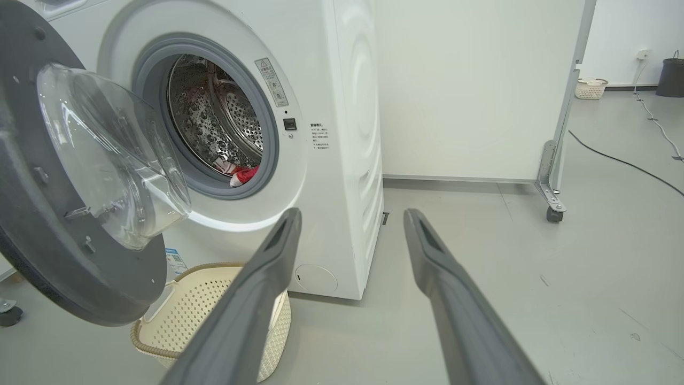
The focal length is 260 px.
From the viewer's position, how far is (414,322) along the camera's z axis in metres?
0.627

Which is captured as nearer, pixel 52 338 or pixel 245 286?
pixel 245 286

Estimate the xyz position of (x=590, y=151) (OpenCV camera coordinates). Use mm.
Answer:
(1335, -302, 1355)

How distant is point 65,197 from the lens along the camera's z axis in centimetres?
25.7

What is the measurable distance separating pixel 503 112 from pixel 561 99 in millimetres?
171

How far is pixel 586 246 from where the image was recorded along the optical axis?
77.6cm

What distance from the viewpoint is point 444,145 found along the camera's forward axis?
1.005 meters

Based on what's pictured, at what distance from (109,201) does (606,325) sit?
3.170 feet

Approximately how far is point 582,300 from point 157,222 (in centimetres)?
93.1

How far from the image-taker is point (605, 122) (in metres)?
1.696

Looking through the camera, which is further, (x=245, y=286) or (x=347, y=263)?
(x=347, y=263)

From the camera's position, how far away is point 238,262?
0.652 metres

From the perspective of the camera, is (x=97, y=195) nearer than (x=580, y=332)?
Yes

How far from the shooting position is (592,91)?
2238 mm

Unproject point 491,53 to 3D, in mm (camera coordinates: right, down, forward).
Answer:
(471, -481, 811)

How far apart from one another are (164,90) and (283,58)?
35.2 cm

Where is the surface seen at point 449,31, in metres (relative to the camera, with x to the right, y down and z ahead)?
(0.339, -0.547, 0.809)

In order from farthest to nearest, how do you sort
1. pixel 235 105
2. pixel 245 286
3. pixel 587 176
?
pixel 587 176, pixel 235 105, pixel 245 286

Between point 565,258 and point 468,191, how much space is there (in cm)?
45.7

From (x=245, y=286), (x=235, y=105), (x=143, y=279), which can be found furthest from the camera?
(x=235, y=105)

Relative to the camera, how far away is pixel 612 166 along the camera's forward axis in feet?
3.899

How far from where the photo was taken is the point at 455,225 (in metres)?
0.938

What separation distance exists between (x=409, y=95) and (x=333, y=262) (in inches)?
26.50
